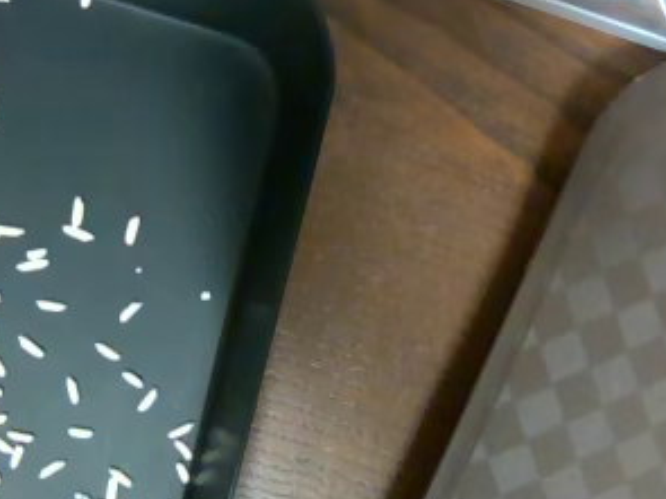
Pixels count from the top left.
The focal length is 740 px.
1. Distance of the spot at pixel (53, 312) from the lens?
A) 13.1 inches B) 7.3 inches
B
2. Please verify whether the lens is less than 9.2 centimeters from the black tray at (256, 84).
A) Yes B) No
B
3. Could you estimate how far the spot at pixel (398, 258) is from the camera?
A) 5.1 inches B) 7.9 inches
B
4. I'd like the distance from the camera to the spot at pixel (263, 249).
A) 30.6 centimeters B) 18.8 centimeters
B
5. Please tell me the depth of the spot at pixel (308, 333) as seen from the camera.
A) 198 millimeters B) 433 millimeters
A
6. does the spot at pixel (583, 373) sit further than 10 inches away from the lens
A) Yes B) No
B
